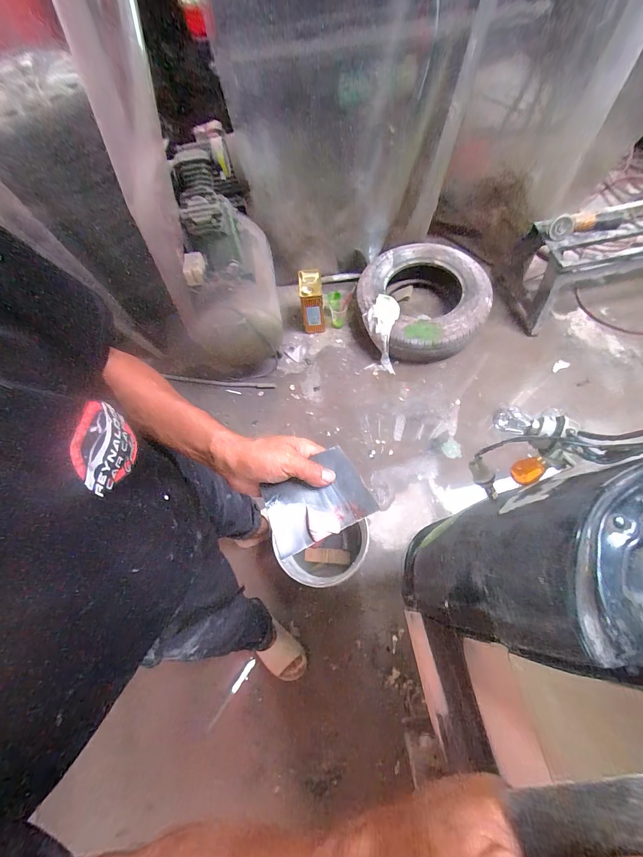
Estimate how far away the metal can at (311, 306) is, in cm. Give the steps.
Edges: (309, 271), (313, 334)
Real size ≈ 30.5 cm
Apparent size = √((313 - 309)² + (334 - 271)²) = 63 px
Focal length ≈ 320 px
Distance = focal length × real size / apparent size = 320 × 30.5 / 63 = 154.9 cm
